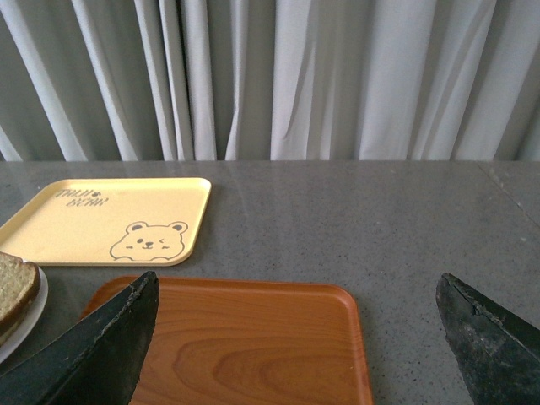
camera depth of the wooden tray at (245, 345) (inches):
14
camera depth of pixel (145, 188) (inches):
24
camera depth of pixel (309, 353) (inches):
13
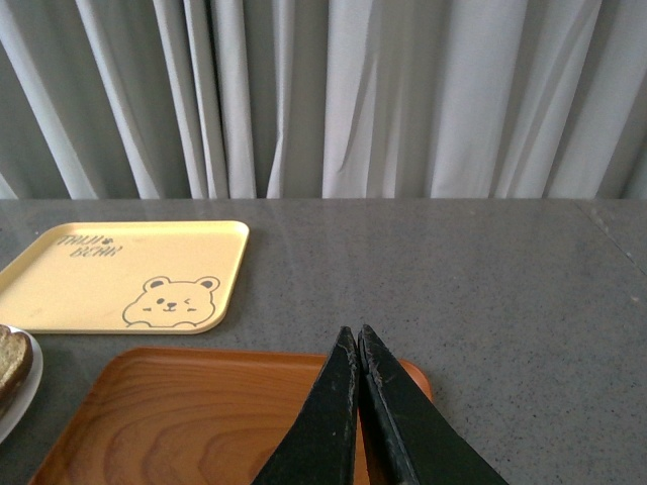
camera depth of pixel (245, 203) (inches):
27
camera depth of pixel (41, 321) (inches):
18
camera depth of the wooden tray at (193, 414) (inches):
14
